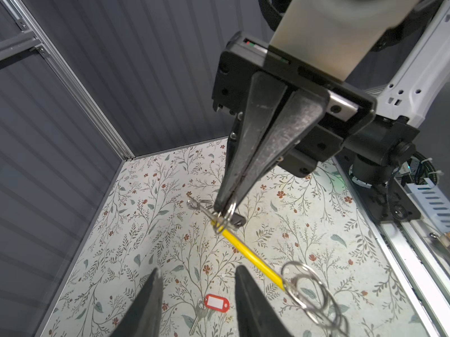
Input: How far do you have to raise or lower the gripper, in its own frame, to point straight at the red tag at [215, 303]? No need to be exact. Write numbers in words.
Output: Down: eleven inches
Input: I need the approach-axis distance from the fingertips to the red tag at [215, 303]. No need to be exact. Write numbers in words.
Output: Six inches
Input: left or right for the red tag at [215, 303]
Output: Right
